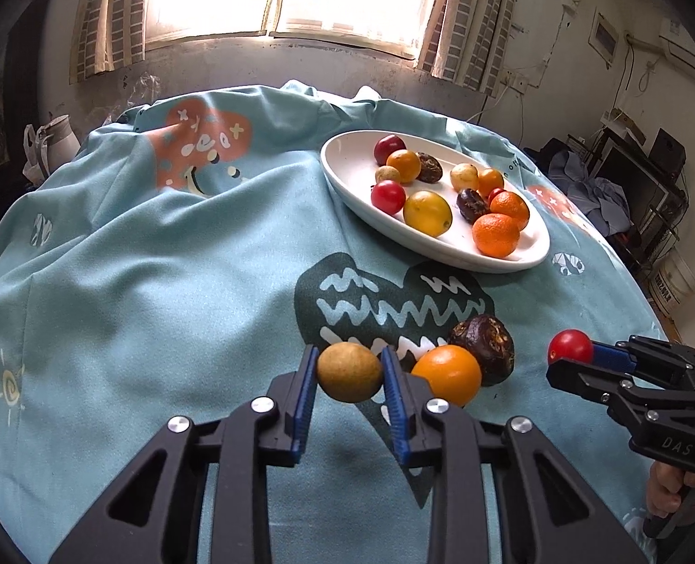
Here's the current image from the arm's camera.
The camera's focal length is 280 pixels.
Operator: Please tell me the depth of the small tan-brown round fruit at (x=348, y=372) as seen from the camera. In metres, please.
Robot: The small tan-brown round fruit at (x=348, y=372) sits about 0.105 metres away.
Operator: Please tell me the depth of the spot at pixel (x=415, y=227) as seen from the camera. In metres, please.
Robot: The spot at pixel (x=415, y=227) sits about 0.214 metres away.
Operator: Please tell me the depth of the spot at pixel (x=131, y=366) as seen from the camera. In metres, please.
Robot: The spot at pixel (x=131, y=366) sits about 0.114 metres away.
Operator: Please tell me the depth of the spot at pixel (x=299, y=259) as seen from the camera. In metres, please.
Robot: The spot at pixel (x=299, y=259) sits about 0.189 metres away.
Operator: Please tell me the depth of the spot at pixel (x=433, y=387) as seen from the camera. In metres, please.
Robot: The spot at pixel (x=433, y=387) sits about 0.131 metres away.
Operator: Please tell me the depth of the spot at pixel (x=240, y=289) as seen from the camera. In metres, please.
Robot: The spot at pixel (x=240, y=289) sits about 0.165 metres away.
